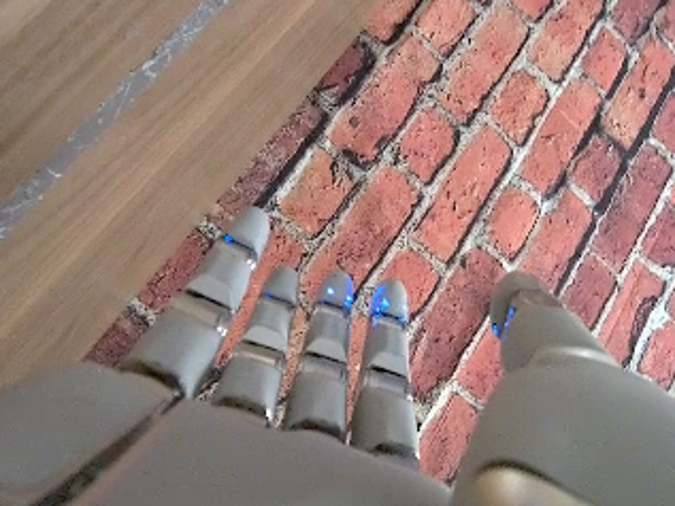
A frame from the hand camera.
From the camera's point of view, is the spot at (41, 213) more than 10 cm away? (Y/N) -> Y
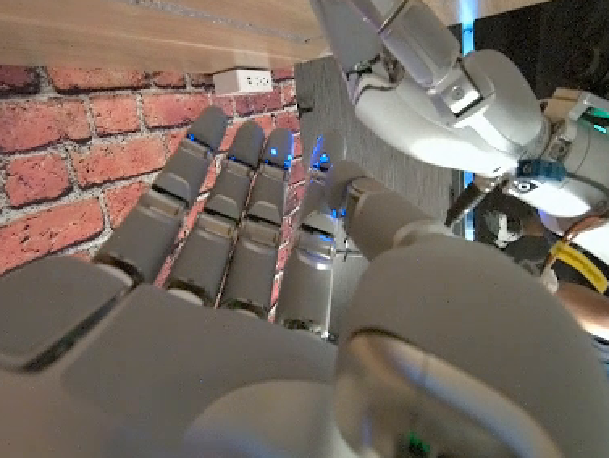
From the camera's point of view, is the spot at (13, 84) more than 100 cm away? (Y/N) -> N
